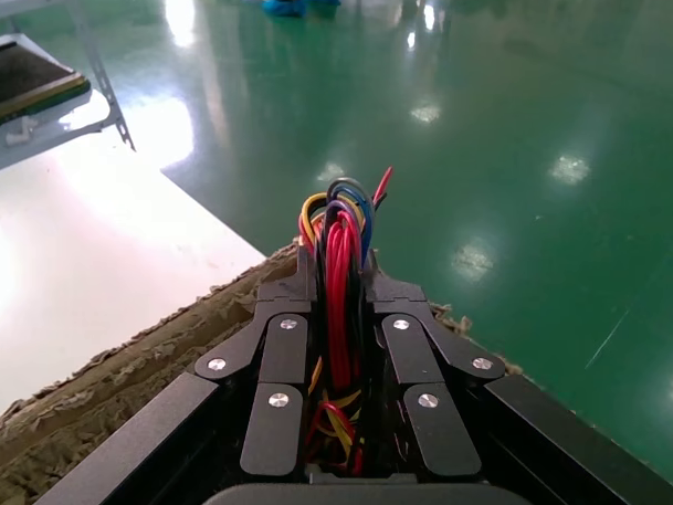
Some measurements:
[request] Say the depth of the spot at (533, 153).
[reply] about 1952 mm
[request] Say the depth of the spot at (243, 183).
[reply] about 1870 mm
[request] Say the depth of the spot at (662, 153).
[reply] about 1920 mm
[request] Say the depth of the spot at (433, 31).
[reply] about 2931 mm
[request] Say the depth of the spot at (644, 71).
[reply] about 2431 mm
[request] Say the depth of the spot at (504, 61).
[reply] about 2577 mm
